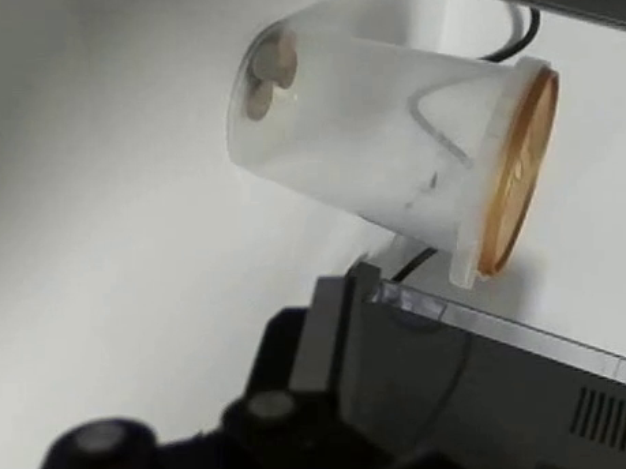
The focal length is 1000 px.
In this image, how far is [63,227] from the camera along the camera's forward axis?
1.169 ft

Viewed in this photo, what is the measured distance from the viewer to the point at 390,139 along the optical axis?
0.393 metres

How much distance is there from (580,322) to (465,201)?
58.7 centimetres

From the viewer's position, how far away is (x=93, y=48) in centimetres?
33.9

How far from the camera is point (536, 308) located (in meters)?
0.931

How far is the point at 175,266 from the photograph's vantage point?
0.446m

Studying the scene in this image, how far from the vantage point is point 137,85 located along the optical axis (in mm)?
370

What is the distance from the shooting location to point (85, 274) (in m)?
0.380

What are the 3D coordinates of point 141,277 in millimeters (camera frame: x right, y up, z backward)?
(-69, -17, -421)

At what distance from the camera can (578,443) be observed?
21.26 inches

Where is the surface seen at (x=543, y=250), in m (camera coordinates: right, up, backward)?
(0.210, -0.014, -0.893)

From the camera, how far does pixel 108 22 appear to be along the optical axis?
34.0 centimetres

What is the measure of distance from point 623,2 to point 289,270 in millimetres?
365

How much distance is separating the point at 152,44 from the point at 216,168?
0.092 metres

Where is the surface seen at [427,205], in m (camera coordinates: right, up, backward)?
(0.044, 0.011, -0.381)

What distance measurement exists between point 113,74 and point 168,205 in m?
0.082
